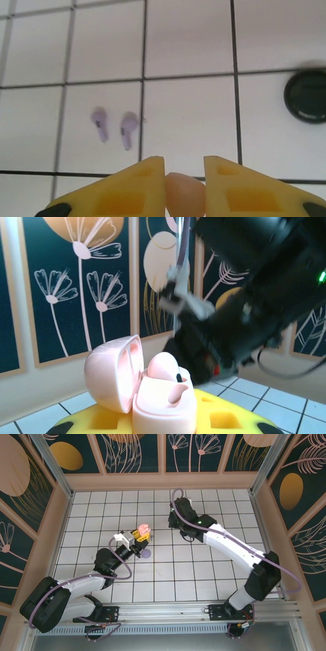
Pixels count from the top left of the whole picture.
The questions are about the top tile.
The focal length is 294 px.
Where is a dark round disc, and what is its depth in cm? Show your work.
Location: (314, 96)
Edge pixels: (314, 69), (314, 124)
Size in pixels = 124 − 69 = 55 px
Physical size ≈ 4.8 cm
Distance = focal length × physical size / size in pixels = 294 × 4.8 / 55 = 25.7 cm
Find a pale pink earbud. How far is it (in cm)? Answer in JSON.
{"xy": [183, 199], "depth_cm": 9.1}
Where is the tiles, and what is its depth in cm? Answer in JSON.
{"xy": [275, 17], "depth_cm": 29.7}
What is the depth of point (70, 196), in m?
0.067
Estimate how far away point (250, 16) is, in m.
0.305
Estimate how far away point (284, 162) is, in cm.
26.0
